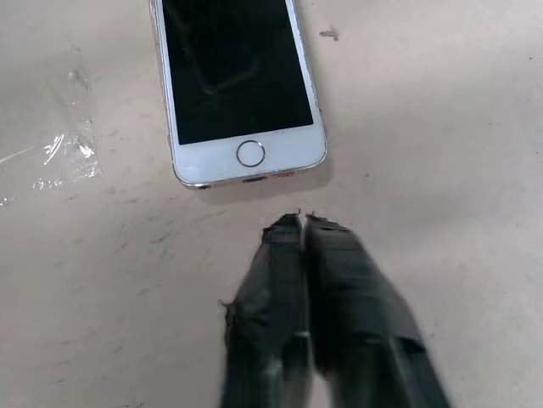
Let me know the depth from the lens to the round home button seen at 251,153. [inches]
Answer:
about 4.8 inches
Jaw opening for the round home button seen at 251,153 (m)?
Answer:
about 0.010 metres
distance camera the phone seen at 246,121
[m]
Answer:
about 0.122 metres
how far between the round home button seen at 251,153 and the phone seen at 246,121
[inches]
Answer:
about 0.5 inches
